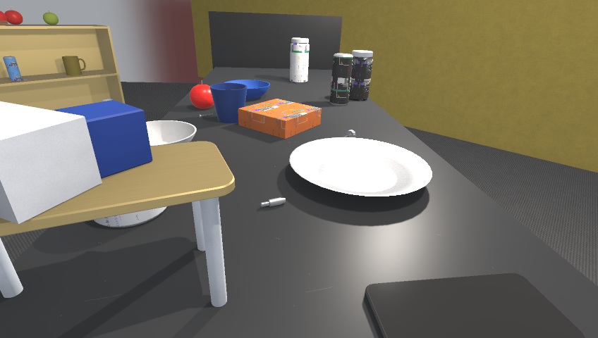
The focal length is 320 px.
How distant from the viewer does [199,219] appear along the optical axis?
31.1 centimetres

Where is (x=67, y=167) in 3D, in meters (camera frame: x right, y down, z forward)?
(-0.139, -0.001, 0.191)

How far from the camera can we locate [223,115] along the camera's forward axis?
0.70 meters

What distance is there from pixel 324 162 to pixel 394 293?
28.3 centimetres

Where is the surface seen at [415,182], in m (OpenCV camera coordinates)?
(0.163, 0.019, 0.447)

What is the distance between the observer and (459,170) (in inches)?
93.76

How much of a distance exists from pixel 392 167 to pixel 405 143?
0.469 ft

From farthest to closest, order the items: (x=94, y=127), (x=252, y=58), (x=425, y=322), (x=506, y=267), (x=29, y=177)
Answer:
(x=252, y=58), (x=506, y=267), (x=425, y=322), (x=94, y=127), (x=29, y=177)

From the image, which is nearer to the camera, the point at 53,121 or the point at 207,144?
the point at 53,121

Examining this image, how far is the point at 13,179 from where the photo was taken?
16.5cm

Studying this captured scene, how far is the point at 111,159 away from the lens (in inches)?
8.78

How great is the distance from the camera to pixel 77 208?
7.42 inches

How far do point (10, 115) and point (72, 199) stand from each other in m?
0.06

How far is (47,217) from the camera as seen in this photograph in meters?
0.18

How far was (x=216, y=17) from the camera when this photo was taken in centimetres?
136.3

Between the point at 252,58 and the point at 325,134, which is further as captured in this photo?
the point at 252,58

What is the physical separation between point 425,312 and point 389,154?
1.055 feet
